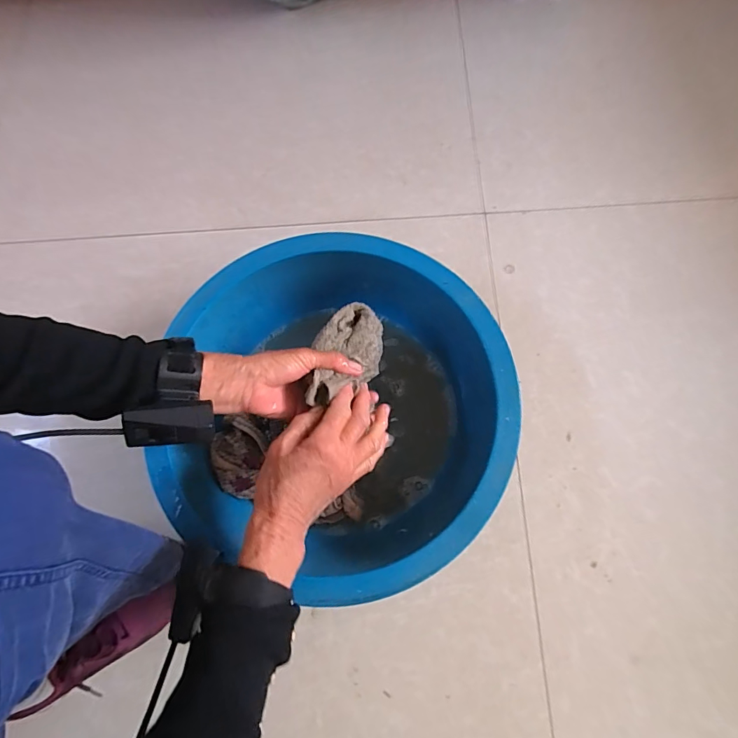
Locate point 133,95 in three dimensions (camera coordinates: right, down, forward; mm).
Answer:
(-417, -484, 764)

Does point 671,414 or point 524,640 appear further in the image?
point 671,414

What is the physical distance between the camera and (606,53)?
679 millimetres

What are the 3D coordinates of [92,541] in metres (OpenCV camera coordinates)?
(-0.176, 0.110, 0.274)

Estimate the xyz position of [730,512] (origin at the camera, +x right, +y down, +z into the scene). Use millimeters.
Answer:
(426, 169, 508)

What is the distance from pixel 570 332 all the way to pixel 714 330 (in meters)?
0.182

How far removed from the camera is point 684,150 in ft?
2.072

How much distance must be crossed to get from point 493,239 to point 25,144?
2.725 feet

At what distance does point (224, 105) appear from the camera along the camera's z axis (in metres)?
0.741

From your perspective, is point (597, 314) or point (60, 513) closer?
point (60, 513)

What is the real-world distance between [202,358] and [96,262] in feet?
1.276

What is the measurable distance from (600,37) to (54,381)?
2.903 feet

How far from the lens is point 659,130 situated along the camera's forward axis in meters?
0.643

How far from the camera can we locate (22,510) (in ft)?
0.686

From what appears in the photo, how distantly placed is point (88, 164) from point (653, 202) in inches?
35.07

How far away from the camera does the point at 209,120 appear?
73.1 centimetres

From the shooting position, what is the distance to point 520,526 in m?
0.519

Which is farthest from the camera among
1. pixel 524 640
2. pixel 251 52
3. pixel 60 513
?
pixel 251 52

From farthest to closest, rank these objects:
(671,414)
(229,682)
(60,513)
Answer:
1. (671,414)
2. (229,682)
3. (60,513)

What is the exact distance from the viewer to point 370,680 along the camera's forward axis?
48.8 centimetres

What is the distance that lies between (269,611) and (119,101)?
874 millimetres

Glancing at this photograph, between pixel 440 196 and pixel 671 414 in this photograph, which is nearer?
pixel 671 414

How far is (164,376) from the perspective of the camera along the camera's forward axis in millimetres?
374
